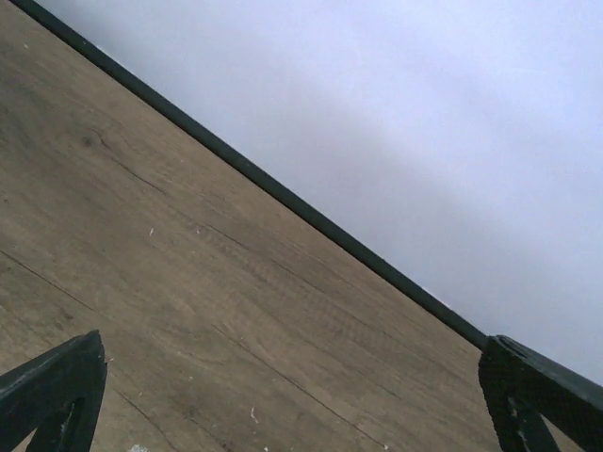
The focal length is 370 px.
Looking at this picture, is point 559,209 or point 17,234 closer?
point 17,234

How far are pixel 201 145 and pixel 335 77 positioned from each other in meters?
0.186

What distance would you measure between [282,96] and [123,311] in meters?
0.268

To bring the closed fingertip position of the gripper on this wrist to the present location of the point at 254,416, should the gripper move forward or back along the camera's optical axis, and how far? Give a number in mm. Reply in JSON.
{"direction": "forward", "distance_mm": 220}

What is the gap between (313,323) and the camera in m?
0.384

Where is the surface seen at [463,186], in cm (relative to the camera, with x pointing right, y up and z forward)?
(16.7, 4.0, 37.4)

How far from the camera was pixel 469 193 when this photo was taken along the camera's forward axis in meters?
0.374

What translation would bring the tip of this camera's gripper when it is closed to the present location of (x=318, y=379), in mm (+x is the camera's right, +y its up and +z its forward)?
(17, -114, 260)

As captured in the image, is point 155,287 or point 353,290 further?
point 353,290

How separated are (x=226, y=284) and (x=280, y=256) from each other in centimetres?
7.1

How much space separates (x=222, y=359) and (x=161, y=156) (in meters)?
0.235

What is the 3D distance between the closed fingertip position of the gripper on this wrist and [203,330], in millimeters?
265

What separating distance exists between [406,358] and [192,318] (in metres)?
0.236

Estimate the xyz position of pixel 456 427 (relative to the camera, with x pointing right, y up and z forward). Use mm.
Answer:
(166, -214, 385)

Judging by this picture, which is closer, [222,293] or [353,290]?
[222,293]

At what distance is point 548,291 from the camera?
0.406 meters

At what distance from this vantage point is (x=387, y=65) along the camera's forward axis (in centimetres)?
33.0

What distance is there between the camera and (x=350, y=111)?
14.83 inches

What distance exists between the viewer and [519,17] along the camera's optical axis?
264 mm

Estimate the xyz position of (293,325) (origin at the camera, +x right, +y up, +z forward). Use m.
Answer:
(-0.006, -0.101, 0.374)

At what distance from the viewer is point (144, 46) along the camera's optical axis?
0.447 metres

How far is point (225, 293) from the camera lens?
1.192 feet

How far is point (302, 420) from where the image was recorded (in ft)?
1.078

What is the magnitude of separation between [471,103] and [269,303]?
26.5 centimetres

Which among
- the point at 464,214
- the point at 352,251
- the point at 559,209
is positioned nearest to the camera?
the point at 559,209

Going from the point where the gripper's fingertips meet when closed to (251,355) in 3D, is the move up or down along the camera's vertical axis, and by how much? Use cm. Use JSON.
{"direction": "down", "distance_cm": 8.6}

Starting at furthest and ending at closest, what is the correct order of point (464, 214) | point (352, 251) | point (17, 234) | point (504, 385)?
point (352, 251)
point (464, 214)
point (17, 234)
point (504, 385)
